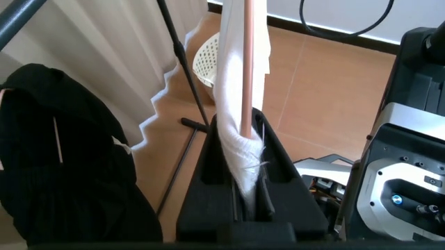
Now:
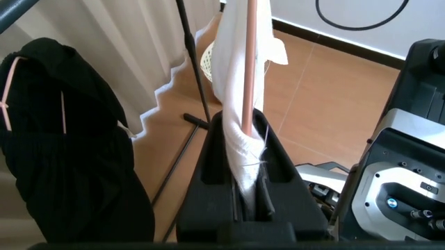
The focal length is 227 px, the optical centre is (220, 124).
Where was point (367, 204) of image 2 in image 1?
[372, 203]
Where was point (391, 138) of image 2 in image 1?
[390, 133]
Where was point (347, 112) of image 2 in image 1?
[344, 102]
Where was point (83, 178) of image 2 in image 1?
[83, 205]
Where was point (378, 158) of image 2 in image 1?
[379, 155]
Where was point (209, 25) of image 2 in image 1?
[199, 26]
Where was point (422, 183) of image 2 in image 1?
[425, 177]
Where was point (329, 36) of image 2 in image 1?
[320, 27]
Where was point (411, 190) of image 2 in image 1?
[415, 185]
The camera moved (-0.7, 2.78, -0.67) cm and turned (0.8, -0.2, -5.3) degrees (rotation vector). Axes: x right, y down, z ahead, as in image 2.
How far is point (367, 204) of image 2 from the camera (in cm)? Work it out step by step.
Match in image 1: (372, 203)
Lens distortion: small
Corrected for the turn = (372, 203) rotated by (-0.8, 0.2, 5.3) degrees = (366, 221)
Shift in y = 221 - 204 = 17 px
Pixels from centre = 221 - 124 = 97 px
Depth = (focal length * move down - pixels from centre * move ahead) / shift = (227 * 2.78 - 97 * (-0.67)) / 17 = (631.06 - (-64.99)) / 17 = 696.05 / 17 = 40.9 cm
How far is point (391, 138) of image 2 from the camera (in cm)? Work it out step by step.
Match in image 1: (390, 133)
Lens distortion: small
Corrected for the turn = (390, 133) rotated by (-0.8, 0.2, 5.3) degrees = (390, 152)
Shift in y = 152 - 138 = 14 px
Pixels from centre = 152 - 124 = 28 px
Depth = (focal length * move down - pixels from centre * move ahead) / shift = (227 * 2.78 - 28 * (-0.67)) / 14 = (631.06 - (-18.76)) / 14 = 649.82 / 14 = 46.4 cm
